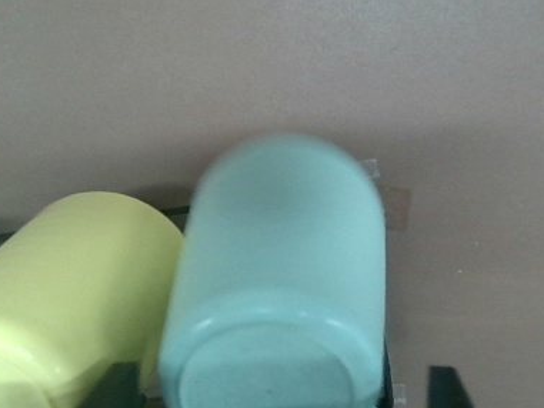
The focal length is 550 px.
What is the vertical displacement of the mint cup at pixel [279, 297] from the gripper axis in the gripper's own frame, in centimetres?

3.5 up

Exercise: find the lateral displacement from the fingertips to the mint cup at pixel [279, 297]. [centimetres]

0.1 to the left

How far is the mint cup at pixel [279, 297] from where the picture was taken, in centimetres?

13.5

